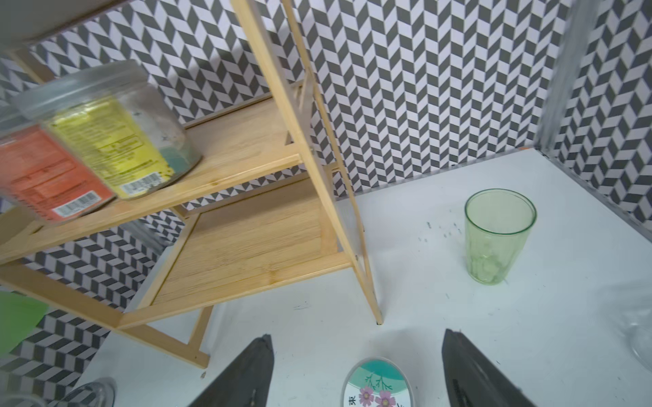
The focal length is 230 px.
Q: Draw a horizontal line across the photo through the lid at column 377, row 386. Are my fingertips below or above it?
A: In the photo, the fingertips are above the lid at column 377, row 386.
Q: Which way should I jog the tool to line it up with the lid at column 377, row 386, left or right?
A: Right for the lid at column 377, row 386.
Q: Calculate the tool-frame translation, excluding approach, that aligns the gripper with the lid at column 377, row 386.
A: Move the gripper 3.5 centimetres to the right and 18.5 centimetres down.
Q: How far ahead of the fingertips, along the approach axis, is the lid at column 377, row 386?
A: The lid at column 377, row 386: 8.5 centimetres.
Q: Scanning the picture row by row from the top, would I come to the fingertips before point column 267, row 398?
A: Yes.
